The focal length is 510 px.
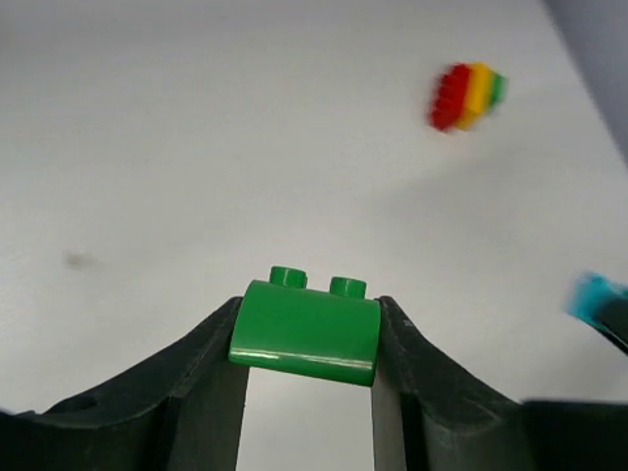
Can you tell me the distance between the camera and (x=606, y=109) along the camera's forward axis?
2.198 feet

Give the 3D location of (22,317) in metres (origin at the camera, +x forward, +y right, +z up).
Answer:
(0.319, -0.182, -0.051)

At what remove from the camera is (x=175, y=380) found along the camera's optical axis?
8.6 cm

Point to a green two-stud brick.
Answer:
(305, 326)

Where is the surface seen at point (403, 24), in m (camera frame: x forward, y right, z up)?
(0.535, 0.093, 0.220)

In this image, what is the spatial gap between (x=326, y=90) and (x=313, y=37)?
56 mm

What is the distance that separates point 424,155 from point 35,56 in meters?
0.334

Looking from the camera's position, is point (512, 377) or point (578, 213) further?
point (578, 213)

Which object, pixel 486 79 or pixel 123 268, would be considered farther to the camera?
pixel 486 79

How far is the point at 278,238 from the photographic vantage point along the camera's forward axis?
0.405 metres

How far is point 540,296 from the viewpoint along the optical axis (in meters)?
0.502

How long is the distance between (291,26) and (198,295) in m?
0.264

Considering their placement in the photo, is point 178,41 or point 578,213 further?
point 578,213

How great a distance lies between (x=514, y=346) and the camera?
1.545 ft

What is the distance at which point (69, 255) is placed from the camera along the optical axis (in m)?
0.340

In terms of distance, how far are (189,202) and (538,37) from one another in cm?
49.4

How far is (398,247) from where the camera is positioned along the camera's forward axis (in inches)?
17.69

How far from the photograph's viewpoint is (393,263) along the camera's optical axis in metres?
0.443
